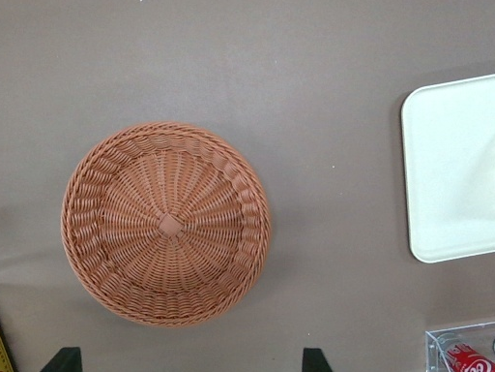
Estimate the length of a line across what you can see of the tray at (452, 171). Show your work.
Real span ≈ 26.7 cm
Opposite edges: (464, 80), (476, 255)
Span in pixels = sqrt((476 - 464)^2 + (255 - 80)^2) = 175 px
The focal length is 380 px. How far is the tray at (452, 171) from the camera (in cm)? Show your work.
Depth = focal length * real span / span in pixels = 380 * 26.7 / 175 = 58.0 cm
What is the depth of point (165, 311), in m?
0.564
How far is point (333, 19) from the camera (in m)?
0.518
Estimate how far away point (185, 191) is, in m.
0.555
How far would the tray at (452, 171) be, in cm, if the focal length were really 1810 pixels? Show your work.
Depth = focal length * real span / span in pixels = 1810 * 26.7 / 175 = 276.2 cm
